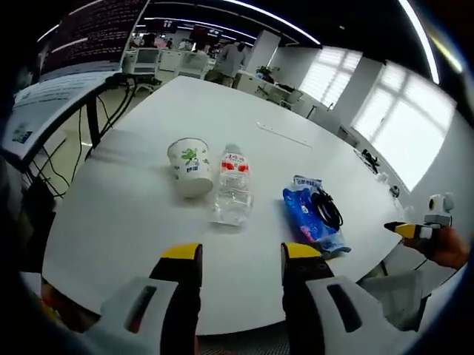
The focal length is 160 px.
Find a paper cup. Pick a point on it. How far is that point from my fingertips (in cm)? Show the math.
Where the fingertips would meet: pixel (238, 236), depth ≈ 12.4 cm
Paper cup: pixel (189, 166), depth ≈ 21.1 cm
Forward = object depth - fingertip depth = 21.1 - 12.4 = 8.7 cm
Right of the fingertips ≈ -7.0 cm
Down from the fingertips ≈ -6.3 cm
Straight-line distance = √(forward² + right² + down²) = √(8.7² + (-7.0)² + (-6.3)²) = 12.8 cm
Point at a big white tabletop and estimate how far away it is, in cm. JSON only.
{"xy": [133, 200], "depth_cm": 19.6}
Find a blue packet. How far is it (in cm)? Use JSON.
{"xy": [311, 216], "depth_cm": 28.9}
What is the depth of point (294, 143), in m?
0.611
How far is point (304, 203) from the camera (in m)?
0.308
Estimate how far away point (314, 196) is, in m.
0.339
